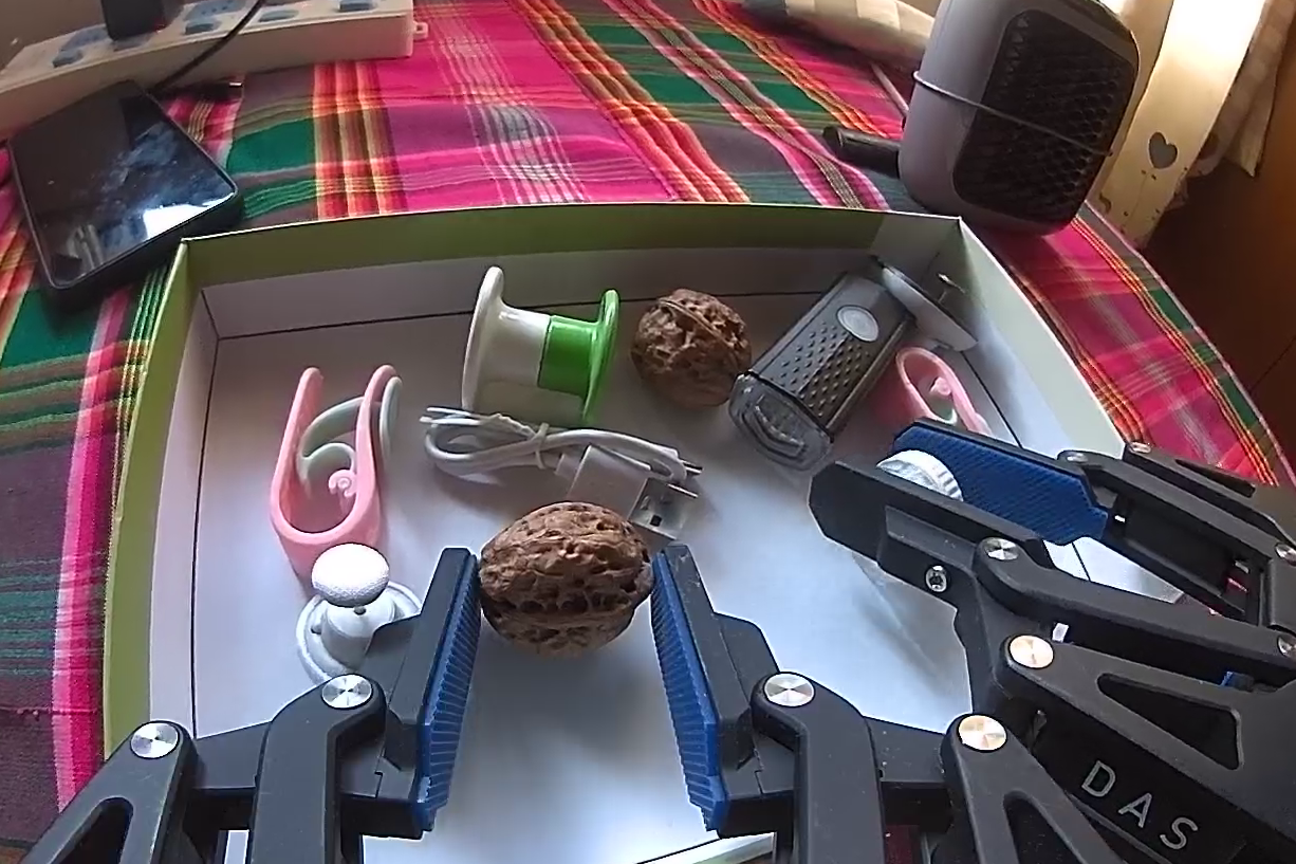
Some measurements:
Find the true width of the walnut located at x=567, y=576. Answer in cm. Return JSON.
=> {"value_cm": 3.0}
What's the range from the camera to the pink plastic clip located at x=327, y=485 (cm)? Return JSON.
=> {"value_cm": 12.5}
